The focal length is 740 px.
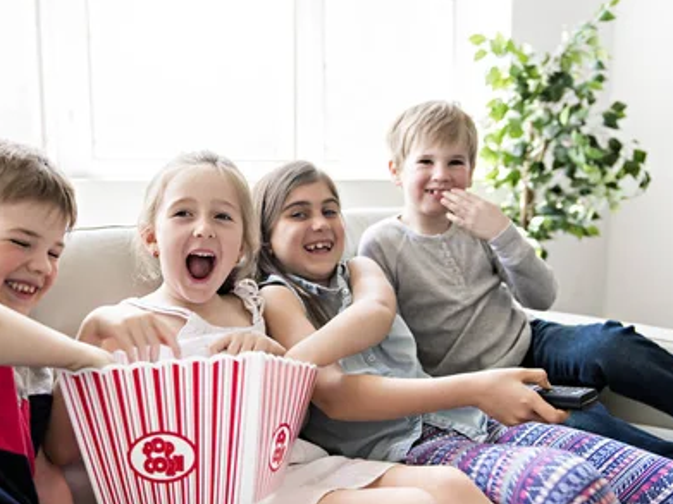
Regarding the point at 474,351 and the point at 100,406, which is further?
the point at 474,351

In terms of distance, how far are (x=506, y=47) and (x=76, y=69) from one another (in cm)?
149

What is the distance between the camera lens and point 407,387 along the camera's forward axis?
1.19 metres

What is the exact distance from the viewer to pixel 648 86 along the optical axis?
3707 mm

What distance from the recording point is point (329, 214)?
1408 mm

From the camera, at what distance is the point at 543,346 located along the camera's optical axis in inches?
65.5

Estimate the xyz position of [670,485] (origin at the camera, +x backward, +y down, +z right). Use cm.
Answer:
(-120, 37, 52)

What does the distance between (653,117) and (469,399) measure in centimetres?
297

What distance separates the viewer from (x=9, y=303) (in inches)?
38.9

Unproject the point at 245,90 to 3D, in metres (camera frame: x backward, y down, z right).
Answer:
(-2.64, -0.57, -0.33)

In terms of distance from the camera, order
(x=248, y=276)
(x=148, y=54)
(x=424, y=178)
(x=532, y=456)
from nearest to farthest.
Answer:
(x=532, y=456)
(x=248, y=276)
(x=424, y=178)
(x=148, y=54)

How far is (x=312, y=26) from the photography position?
2.77 metres

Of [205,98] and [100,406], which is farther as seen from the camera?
[205,98]

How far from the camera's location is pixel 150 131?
90.5 inches

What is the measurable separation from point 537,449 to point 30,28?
5.27ft

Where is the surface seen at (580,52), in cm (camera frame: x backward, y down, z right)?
(-273, -70, 85)

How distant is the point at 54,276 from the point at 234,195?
1.08ft

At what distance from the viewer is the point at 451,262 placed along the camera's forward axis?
65.5 inches

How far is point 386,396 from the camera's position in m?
1.18

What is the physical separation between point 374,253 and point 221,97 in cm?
117

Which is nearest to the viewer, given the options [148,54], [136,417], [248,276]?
[136,417]

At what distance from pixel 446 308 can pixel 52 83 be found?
1177mm

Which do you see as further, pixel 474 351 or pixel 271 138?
pixel 271 138
